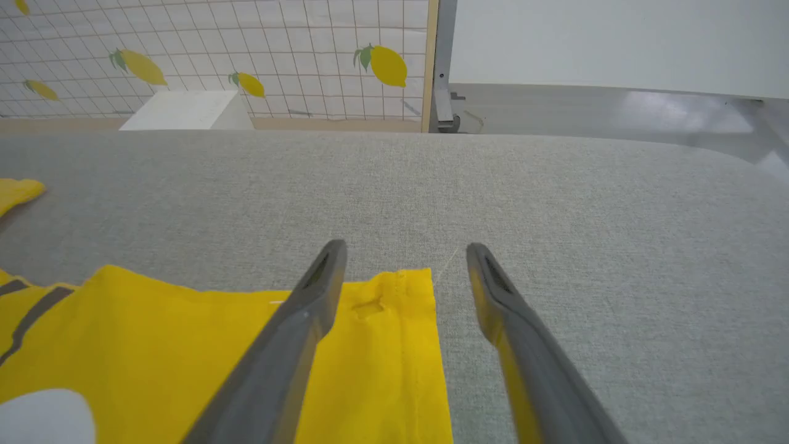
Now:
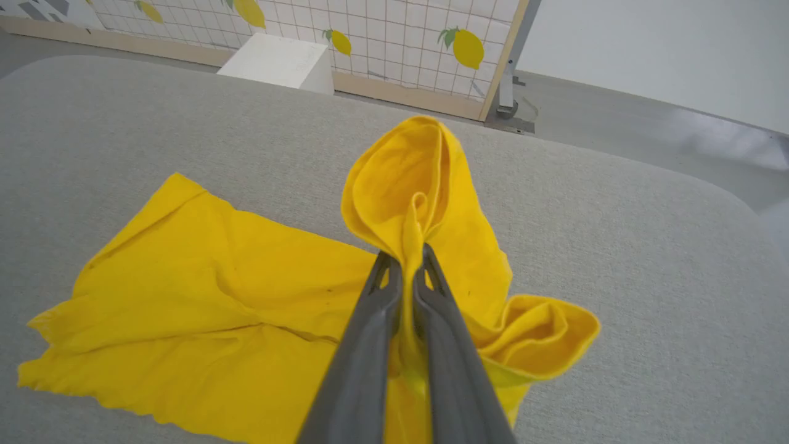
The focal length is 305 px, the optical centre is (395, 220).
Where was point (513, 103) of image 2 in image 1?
[453, 117]
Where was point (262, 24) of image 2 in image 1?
[163, 81]
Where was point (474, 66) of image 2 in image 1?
[401, 84]
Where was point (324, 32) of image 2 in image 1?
[230, 77]
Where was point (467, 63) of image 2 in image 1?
[392, 82]
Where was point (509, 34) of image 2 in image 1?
[427, 42]
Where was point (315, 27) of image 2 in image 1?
[219, 73]
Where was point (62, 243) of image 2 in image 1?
out of view
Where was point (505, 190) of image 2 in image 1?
[414, 208]
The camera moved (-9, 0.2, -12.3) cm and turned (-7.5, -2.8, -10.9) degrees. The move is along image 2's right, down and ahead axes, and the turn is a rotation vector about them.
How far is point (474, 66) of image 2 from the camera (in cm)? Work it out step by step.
Same point in image 1: (401, 84)
Lens distortion: small
With the camera's turn undone = (401, 84) rotated by (7.5, 2.8, 10.9) degrees = (448, 38)
Disparity in y = 38 - 66 = -28 px
Pixels from centre = 38 - 220 = -182 px
Depth = (focal length × move down - pixels from centre × move ahead) / disparity = (305 × 0.2 - (-182) × (-12.3)) / (-28) = (61 - 2238.6) / (-28) = -2177.6 / (-28) = 77.8 cm
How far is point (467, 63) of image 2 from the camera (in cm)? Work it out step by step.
Same point in image 1: (392, 82)
Lens distortion: small
With the camera's turn undone = (392, 82) rotated by (7.5, 2.8, 10.9) degrees = (439, 34)
Disparity in y = 34 - 63 = -29 px
Pixels from centre = 34 - 220 = -186 px
Depth = (focal length × move down - pixels from centre × move ahead) / disparity = (305 × 0.2 - (-186) × (-12.3)) / (-29) = (61 - 2287.8) / (-29) = -2226.8 / (-29) = 76.8 cm
